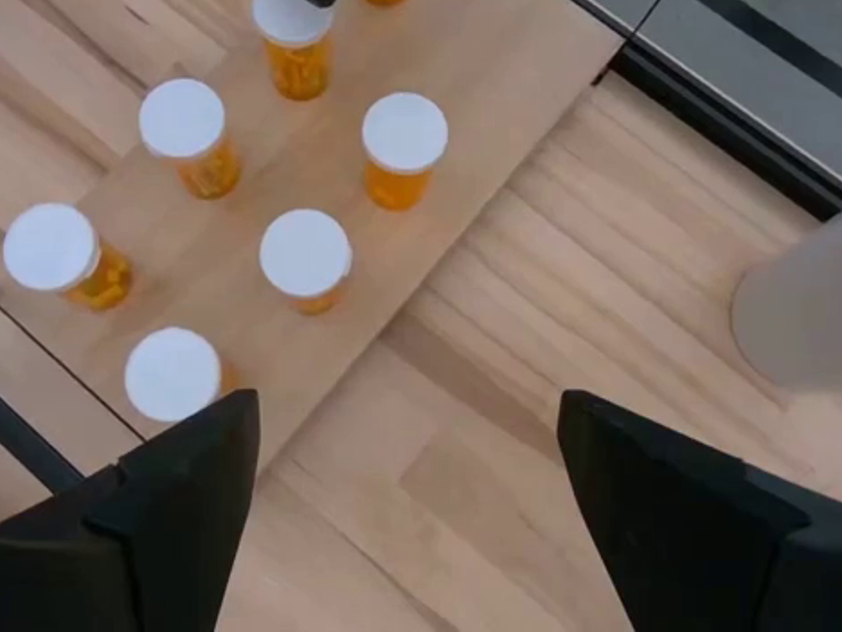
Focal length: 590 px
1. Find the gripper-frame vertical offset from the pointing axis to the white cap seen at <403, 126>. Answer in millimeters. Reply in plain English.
The up/down move of the end effector in its own frame that lines it up with the white cap seen at <403, 126> is 38 mm up.
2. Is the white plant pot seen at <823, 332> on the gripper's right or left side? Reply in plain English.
In this image, the white plant pot seen at <823, 332> sits on the gripper's right.
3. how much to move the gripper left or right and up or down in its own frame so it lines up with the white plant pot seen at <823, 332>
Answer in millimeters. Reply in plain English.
In the gripper's own frame, pointing the fingers straight at the white plant pot seen at <823, 332> calls for a shift of 245 mm to the right and 68 mm down.
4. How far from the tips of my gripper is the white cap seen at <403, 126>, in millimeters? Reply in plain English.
Distance from the claw tips to the white cap seen at <403, 126> is estimated at 234 mm.
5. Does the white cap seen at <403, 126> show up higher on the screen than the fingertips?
Yes.
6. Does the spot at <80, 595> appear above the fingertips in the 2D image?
No.
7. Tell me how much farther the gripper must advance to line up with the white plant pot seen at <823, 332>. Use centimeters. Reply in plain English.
The forward distance from the fingertips along the approach axis to the white plant pot seen at <823, 332> is 20.1 cm.
